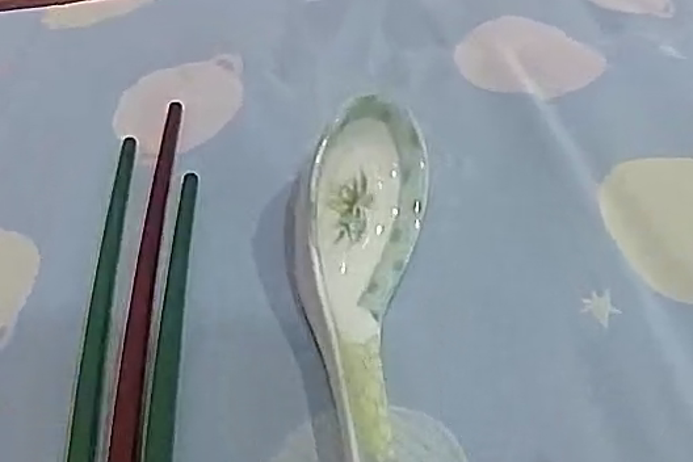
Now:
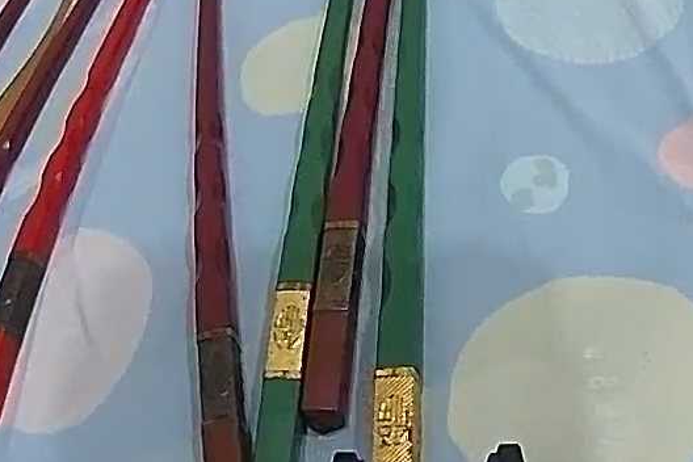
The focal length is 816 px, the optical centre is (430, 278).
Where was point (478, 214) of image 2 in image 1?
out of view
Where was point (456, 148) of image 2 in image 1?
out of view
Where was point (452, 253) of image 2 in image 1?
out of view
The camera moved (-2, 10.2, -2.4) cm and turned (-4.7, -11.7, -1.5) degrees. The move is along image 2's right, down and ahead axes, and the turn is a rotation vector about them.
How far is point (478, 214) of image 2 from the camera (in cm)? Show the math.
In image 1: out of view, so can't triangulate
Depth by eye ≈ 15.7 cm
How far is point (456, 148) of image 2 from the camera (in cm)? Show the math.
In image 1: out of view, so can't triangulate
Depth by eye ≈ 16.7 cm
